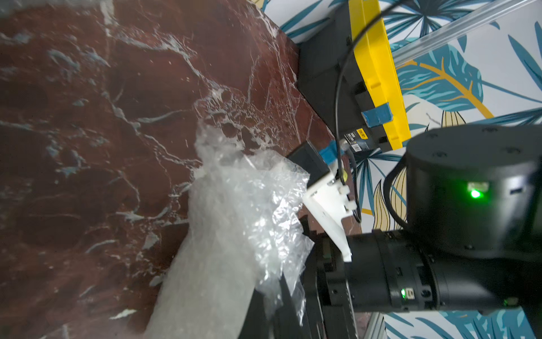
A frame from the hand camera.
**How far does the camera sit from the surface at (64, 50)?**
143 mm.

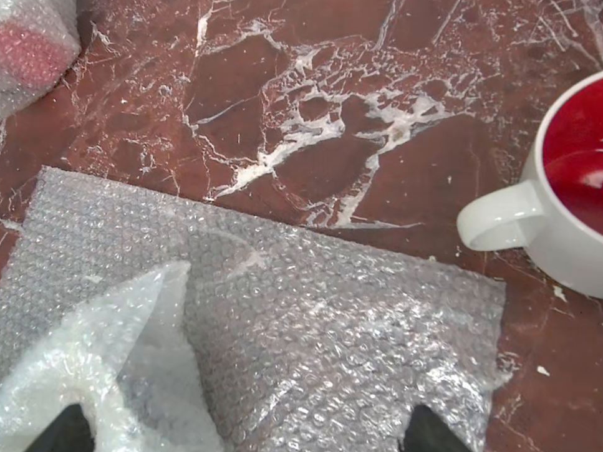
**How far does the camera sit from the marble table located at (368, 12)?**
347 mm.

